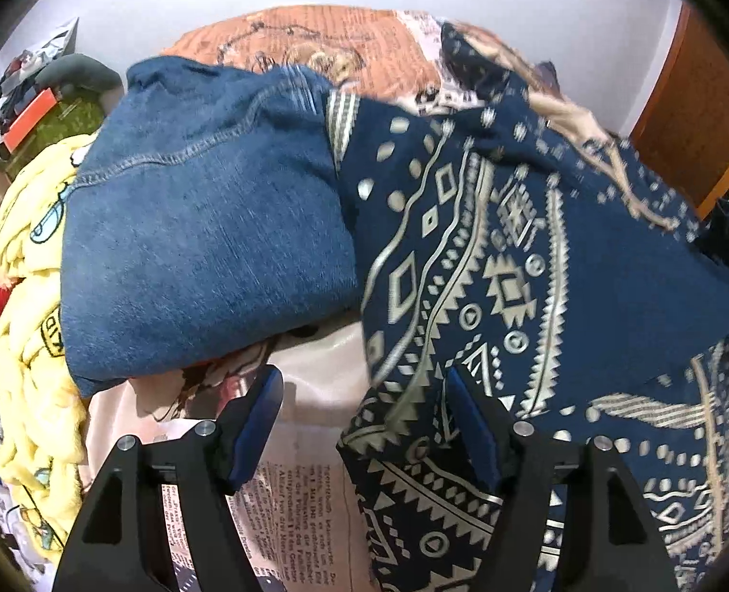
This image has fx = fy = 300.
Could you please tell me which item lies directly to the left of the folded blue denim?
A yellow printed cloth
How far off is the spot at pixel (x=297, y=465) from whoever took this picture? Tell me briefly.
About 122 mm from the camera.
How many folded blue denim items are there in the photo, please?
There is one folded blue denim item.
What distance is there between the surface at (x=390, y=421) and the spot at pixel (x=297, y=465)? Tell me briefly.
Somewhere around 59 mm.
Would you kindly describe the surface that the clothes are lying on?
A light surface covered with printed fabric
